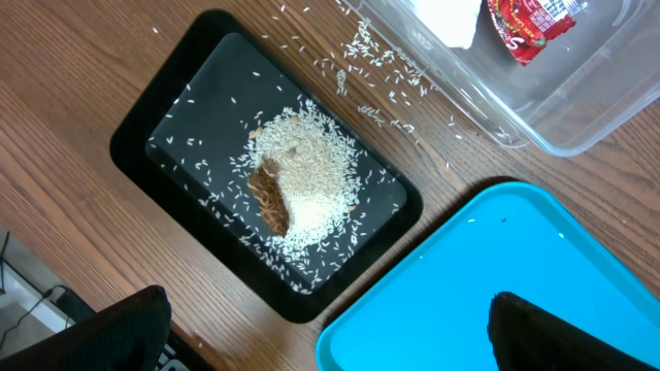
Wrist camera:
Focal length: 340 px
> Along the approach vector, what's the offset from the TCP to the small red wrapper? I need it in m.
Measured along the approach axis, the fingertips are short of the small red wrapper by 0.241 m.
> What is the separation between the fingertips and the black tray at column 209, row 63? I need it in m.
The Euclidean distance from the gripper fingertips to the black tray is 0.310 m.
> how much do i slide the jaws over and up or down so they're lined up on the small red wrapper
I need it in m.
To point right at the small red wrapper, I need to shift 0.168 m right and 0.075 m up.
